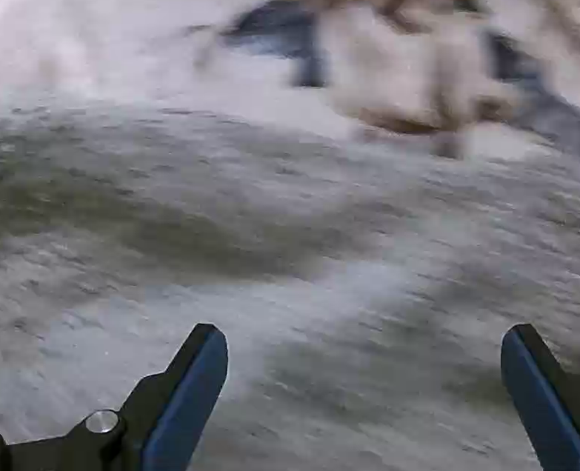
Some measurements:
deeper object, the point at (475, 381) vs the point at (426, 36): the point at (426, 36)
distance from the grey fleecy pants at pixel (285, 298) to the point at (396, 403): 5.5 cm
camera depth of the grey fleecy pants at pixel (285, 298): 16.2 cm
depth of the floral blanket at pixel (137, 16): 21.7 cm
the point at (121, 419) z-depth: 7.9 cm
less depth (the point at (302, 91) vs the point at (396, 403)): the point at (396, 403)
